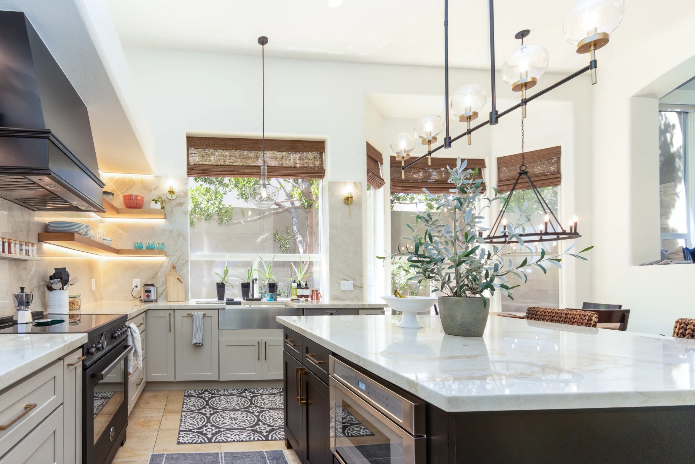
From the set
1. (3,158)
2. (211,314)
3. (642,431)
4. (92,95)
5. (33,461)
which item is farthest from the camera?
(211,314)

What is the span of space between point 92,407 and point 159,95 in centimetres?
393

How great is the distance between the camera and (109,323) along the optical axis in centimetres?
286

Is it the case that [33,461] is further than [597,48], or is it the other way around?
[597,48]

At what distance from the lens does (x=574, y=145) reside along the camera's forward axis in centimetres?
607

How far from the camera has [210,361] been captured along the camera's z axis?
489 centimetres

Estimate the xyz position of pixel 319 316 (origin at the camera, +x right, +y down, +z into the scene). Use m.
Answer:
(-0.18, 0.55, 3.21)

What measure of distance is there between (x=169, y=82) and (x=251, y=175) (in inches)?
52.7

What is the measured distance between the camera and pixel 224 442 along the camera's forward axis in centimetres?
340

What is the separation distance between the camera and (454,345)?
1.77 m

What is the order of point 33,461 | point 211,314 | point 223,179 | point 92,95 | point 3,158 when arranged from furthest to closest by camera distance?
point 223,179 > point 211,314 > point 92,95 > point 3,158 > point 33,461

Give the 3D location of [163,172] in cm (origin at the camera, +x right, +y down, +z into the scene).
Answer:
(-201, -65, 538)

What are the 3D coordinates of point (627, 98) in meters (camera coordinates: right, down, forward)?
(3.13, -1.50, 5.53)

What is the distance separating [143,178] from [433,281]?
4250 mm

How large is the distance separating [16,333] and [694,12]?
5.99 meters

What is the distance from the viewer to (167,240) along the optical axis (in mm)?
5371

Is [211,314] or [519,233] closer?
[519,233]

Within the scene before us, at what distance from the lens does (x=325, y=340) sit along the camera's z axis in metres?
2.03

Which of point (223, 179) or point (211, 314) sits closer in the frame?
point (211, 314)

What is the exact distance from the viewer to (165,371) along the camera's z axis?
482 cm

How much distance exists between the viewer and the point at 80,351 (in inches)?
91.4

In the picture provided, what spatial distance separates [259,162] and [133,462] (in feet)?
11.6

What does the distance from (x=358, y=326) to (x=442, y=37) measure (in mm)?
3808
